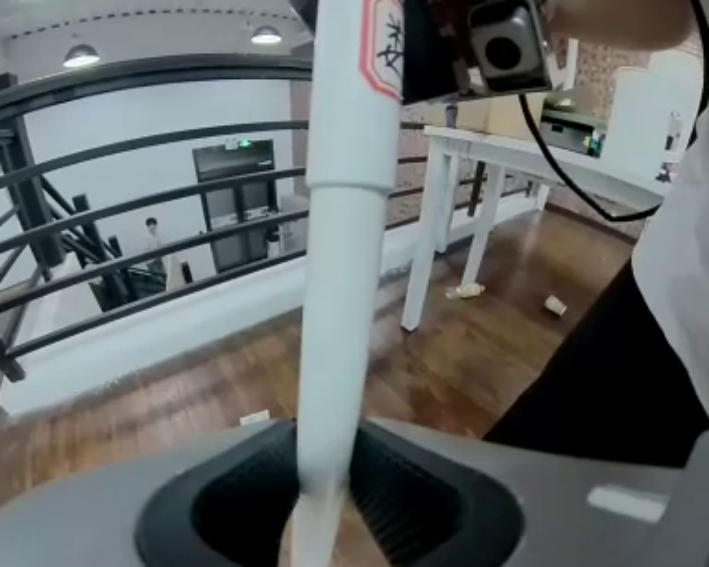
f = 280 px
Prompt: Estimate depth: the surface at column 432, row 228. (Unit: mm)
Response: The surface at column 432, row 228 sits about 929 millimetres away.

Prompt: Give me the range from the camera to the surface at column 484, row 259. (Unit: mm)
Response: Approximately 1773 millimetres.

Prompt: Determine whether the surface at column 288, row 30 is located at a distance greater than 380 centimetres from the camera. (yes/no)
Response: Yes.

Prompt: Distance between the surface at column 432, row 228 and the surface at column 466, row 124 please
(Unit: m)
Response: approx 0.349 metres

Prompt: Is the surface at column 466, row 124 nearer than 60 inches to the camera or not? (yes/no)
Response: Yes.

